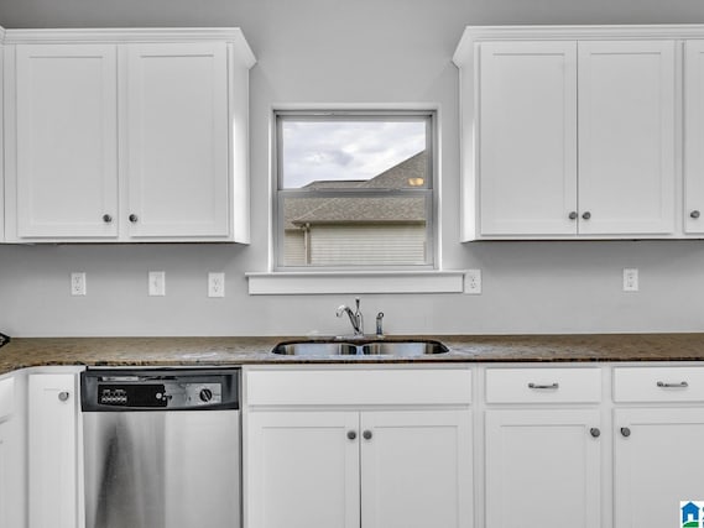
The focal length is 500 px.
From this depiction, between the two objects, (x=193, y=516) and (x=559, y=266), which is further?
(x=559, y=266)

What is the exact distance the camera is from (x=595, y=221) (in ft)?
7.75

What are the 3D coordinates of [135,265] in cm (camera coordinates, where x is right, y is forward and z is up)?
(-117, 272, -1)

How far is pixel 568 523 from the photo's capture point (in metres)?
2.08

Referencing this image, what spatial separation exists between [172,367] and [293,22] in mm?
1901

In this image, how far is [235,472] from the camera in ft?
6.71

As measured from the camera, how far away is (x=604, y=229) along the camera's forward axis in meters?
2.36

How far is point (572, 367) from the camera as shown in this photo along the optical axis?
208 cm

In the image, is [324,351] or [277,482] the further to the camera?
[324,351]

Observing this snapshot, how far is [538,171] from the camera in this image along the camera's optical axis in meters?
2.36

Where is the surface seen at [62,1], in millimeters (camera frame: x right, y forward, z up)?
(-1572, 2730, 1424)

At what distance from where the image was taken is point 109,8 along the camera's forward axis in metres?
2.72

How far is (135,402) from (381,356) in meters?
1.02

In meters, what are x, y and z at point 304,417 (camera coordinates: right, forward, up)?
(-0.19, 2.07, -0.63)

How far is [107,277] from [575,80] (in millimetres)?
2577

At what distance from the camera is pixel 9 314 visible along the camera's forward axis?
273 cm

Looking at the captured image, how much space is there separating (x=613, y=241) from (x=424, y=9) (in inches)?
63.6

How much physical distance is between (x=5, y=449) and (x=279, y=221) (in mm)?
1596

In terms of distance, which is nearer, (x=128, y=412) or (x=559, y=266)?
(x=128, y=412)

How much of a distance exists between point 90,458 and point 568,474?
1.96 meters

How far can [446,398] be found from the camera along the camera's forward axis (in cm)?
208
